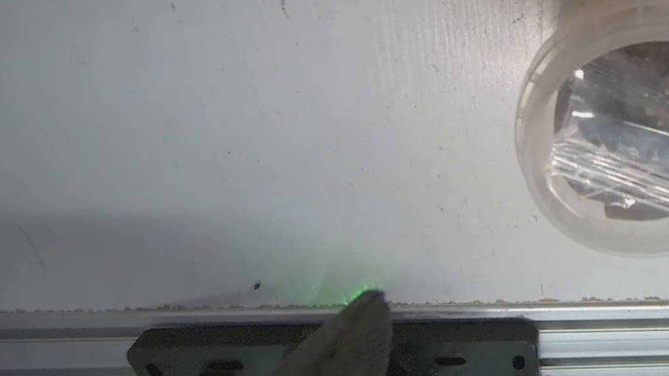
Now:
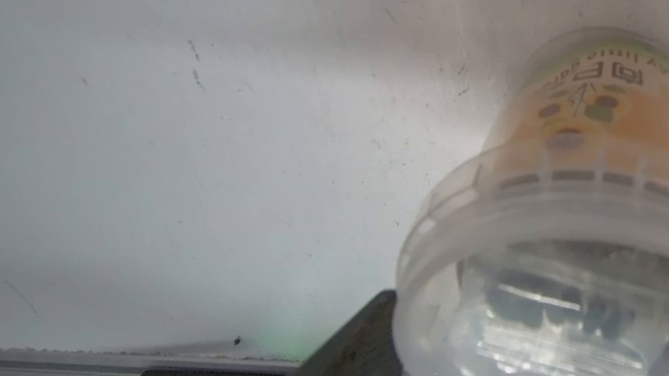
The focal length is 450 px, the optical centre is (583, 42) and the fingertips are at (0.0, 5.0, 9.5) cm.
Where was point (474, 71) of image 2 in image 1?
[529, 1]
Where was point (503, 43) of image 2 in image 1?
out of view
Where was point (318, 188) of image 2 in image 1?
[372, 114]
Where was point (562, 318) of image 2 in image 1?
[631, 142]
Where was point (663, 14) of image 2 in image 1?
out of view
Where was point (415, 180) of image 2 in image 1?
[463, 104]
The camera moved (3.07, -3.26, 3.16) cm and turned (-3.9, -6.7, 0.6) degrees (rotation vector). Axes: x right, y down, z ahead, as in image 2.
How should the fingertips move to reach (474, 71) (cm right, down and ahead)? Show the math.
In image 1: (529, 1)
Lens distortion: small
With the camera's turn undone = (529, 1) rotated by (3.9, 6.7, -0.6) degrees = (581, -29)
Parallax in x = 581 - 474 = 107 px
Pixels from centre = 581 - 583 = -2 px
Depth = (focal length * move right - pixels from centre * move ahead) / parallax = (450 * 3.07 - (-2) * 3.16) / 107 = (1381.5 - (-6.32)) / 107 = 1387.82 / 107 = 13.0 cm
Right of the camera = (x - centre x) * depth / focal length = (474 - 583) * 13.0 / 450 = -3.1 cm
Down from the camera = (y - centre y) * depth / focal length = (71 - 42) * 13.0 / 450 = 0.8 cm
From the fingertips = (right, down, depth) - fingertips = (-3.1, 0.8, 13.0) - (0.0, 5.0, 9.5) = (-3.1, -4.2, 3.5) cm
Would closing now pinch that exact spot? no
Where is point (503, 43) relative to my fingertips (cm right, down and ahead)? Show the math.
In image 1: out of view, so can't triangulate
Estimated depth ~ 12.5 cm
Right of the camera = (x - centre x) * depth / focal length = (503 - 583) * 12.5 / 450 = -2.2 cm
Down from the camera = (y - centre y) * depth / focal length = (43 - 42) * 12.5 / 450 = 0.0 cm
From the fingertips = (right, down, depth) - fingertips = (-2.2, 0.0, 12.5) - (0.0, 5.0, 9.5) = (-2.2, -5.0, 3.0) cm
Would closing now pinch that exact spot? no
